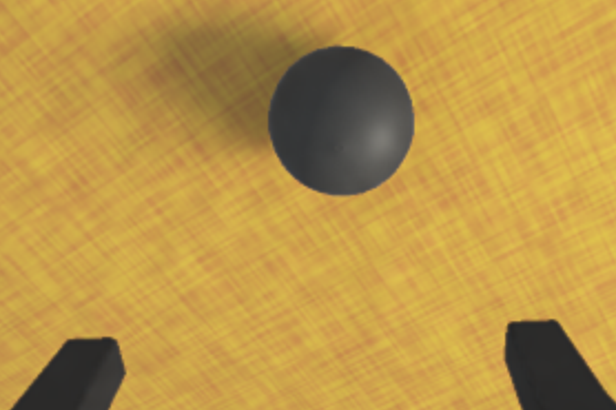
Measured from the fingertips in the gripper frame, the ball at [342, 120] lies 1 cm right, 3 cm up and 6 cm forward.
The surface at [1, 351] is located 18 cm from the end effector's fingertips.
